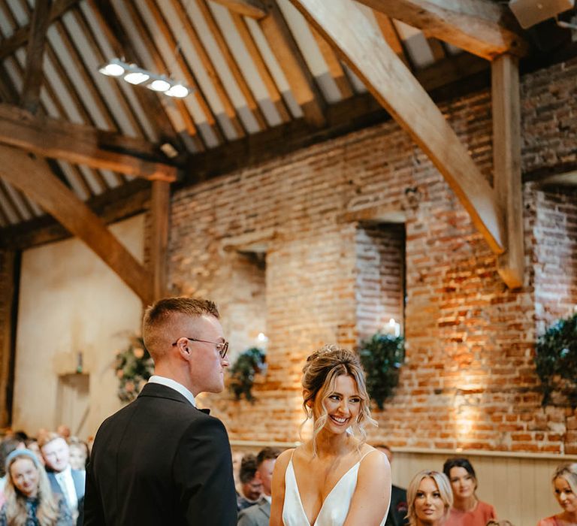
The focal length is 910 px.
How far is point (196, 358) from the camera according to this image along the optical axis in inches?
91.7

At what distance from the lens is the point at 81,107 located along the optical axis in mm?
11344

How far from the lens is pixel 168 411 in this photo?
2.23m

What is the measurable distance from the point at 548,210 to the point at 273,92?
10.9 feet

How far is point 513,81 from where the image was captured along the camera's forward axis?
724 cm

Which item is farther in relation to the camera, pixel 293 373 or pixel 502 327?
pixel 293 373

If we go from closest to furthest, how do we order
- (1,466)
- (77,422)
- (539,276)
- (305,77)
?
1. (1,466)
2. (539,276)
3. (305,77)
4. (77,422)

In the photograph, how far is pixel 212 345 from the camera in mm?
2340

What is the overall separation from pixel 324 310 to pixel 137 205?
358cm

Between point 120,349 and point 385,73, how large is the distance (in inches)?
237

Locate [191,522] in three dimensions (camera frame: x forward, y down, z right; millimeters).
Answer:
(2074, 593, -221)

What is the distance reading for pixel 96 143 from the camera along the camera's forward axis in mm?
10164

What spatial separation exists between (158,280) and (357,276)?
10.0 ft

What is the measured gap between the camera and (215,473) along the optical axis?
2.11 metres

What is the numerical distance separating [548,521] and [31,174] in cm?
695

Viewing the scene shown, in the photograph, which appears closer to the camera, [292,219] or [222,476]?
[222,476]

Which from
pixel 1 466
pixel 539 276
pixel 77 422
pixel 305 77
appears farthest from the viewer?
pixel 77 422

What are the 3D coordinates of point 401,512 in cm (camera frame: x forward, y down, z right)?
(593, 163, 74)

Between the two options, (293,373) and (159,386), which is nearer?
(159,386)

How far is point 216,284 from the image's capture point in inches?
402

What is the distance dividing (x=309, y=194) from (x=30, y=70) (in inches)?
130

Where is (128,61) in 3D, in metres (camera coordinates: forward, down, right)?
(10.20, -2.26, -1.80)

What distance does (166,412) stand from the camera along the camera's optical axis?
2232 mm
